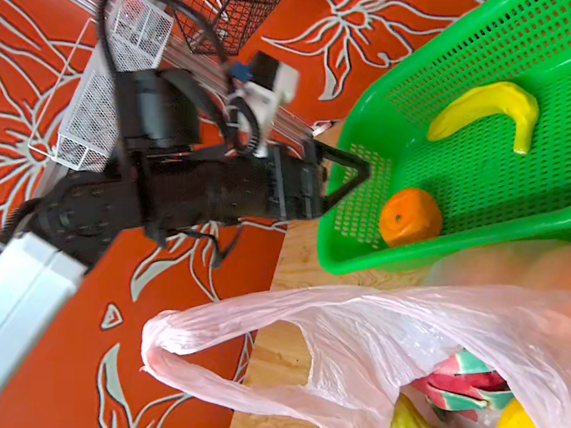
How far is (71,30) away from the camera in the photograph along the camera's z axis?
0.797m

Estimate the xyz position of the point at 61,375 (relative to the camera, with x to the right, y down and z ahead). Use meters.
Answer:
(-0.360, 0.246, 0.698)

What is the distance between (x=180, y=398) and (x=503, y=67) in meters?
0.710

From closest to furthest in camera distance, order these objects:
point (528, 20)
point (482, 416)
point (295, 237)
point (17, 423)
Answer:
point (482, 416) → point (528, 20) → point (17, 423) → point (295, 237)

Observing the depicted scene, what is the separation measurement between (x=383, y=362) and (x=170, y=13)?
66.3cm

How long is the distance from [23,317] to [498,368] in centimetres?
33.0

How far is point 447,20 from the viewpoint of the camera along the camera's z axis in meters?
0.630

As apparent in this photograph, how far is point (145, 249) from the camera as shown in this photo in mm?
796

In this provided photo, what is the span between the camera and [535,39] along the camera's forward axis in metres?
0.450

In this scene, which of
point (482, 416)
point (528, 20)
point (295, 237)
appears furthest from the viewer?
point (295, 237)

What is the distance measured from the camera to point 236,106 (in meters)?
0.405

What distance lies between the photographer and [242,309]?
25.9 cm

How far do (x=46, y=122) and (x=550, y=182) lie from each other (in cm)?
75.2

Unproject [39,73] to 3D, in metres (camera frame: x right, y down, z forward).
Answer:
(-0.413, -0.219, 0.760)

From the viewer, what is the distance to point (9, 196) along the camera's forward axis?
707 mm

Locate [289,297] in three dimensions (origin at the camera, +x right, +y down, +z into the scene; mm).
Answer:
(3, 50, 268)

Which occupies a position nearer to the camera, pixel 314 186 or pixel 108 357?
pixel 314 186

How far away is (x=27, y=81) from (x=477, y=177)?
0.719 m

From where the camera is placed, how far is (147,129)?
1.197ft

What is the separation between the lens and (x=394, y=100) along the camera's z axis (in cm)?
59.5

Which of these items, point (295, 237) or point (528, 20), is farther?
point (295, 237)

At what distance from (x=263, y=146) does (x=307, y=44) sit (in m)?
0.404

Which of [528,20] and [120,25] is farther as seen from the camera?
[120,25]
